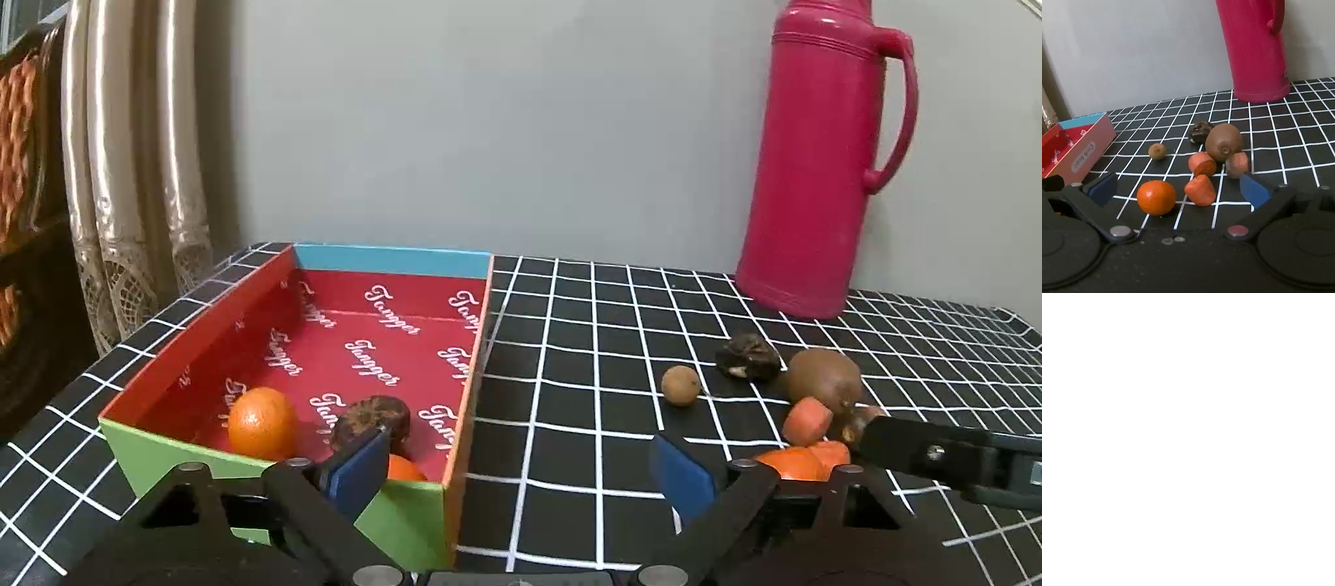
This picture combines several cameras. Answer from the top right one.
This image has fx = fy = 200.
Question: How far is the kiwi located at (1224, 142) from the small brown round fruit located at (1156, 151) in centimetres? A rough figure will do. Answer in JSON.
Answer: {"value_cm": 11}

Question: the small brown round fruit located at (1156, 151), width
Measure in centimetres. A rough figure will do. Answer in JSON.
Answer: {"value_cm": 3}

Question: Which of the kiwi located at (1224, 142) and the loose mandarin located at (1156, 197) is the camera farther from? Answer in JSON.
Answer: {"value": "kiwi"}

